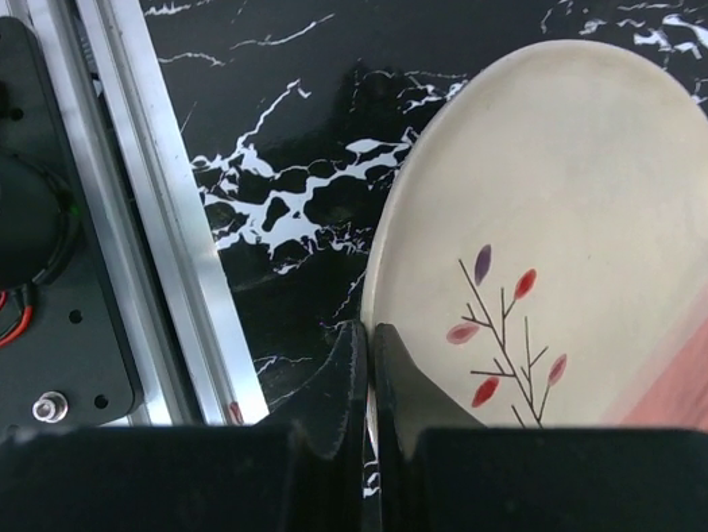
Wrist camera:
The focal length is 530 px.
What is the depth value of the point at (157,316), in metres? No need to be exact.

0.26 m

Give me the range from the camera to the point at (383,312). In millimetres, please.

150 mm

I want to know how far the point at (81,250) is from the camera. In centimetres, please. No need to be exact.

25 cm

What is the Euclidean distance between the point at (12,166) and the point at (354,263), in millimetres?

149 mm

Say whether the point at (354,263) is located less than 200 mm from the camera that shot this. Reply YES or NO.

NO

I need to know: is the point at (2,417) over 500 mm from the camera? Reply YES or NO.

NO

